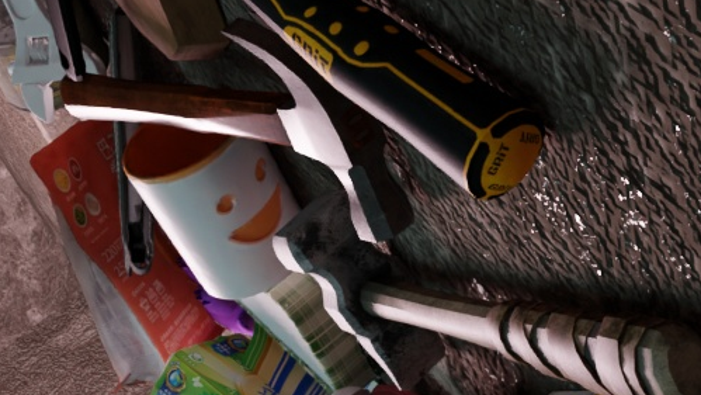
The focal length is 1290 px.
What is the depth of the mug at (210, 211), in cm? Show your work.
Edges: (144, 124), (258, 294)
True size ≈ 12.7 cm
Size in the image = √((258 - 144)² + (294 - 124)²) = 205 px
Depth = focal length × true size / size in the image = 1290 × 12.7 / 205 = 79.9 cm
